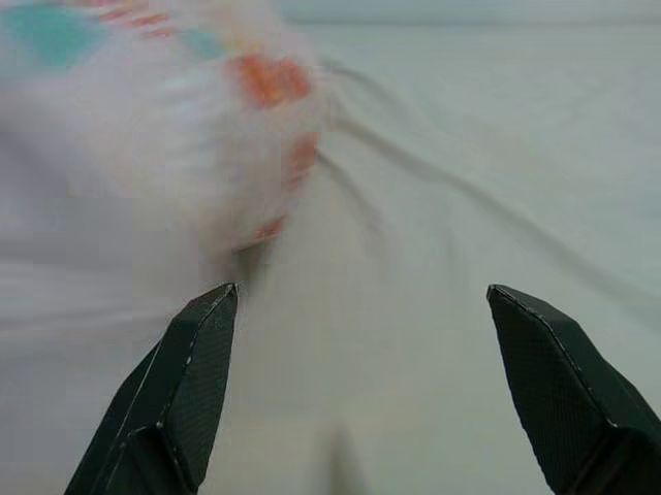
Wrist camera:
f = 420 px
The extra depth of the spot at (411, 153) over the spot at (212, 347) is 35 cm.
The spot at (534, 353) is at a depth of 9 cm.
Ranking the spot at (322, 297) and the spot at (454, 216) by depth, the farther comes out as the spot at (454, 216).
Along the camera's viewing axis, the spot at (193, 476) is 8 cm out.
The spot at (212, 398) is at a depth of 9 cm.
